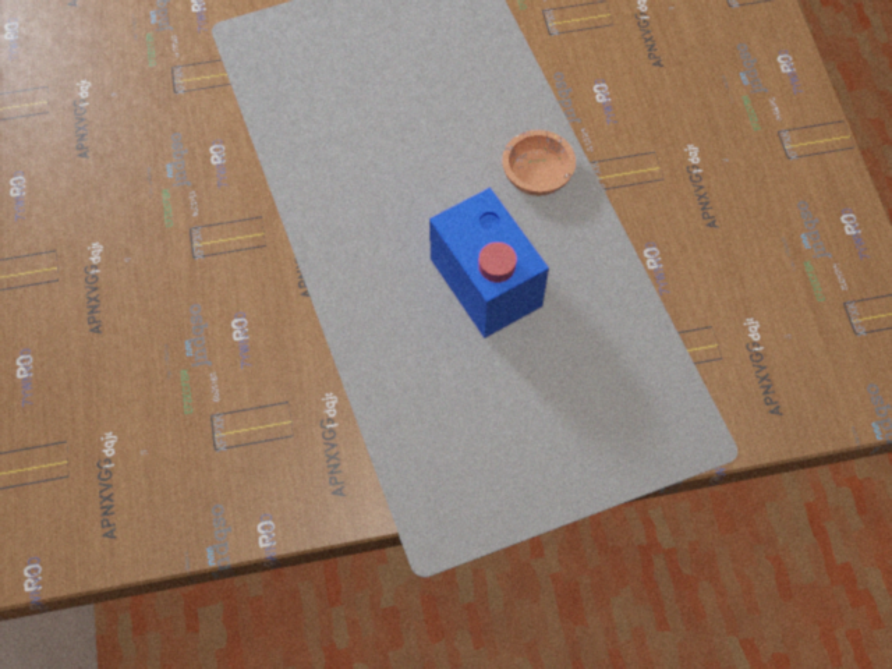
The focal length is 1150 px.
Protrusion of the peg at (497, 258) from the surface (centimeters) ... 1.2
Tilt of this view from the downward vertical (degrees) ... 25
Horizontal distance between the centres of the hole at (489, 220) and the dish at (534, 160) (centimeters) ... 8.9
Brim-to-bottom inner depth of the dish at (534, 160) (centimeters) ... 1.3
